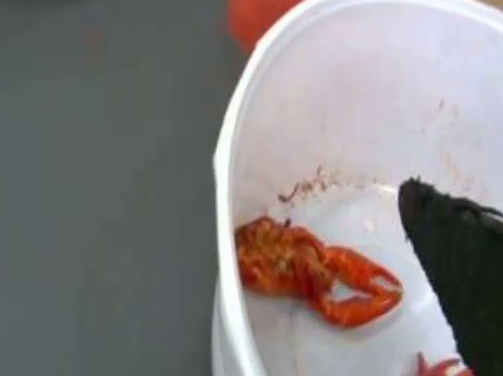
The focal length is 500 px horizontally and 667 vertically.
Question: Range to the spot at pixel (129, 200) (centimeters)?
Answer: ~26.3 cm

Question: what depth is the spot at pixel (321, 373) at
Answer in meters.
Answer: ~0.250 m

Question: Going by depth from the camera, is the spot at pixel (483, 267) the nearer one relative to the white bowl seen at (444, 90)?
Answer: yes

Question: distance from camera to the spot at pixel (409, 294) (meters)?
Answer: ~0.290 m

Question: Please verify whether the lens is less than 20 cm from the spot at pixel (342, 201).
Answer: no

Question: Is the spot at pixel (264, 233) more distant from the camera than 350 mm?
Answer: no

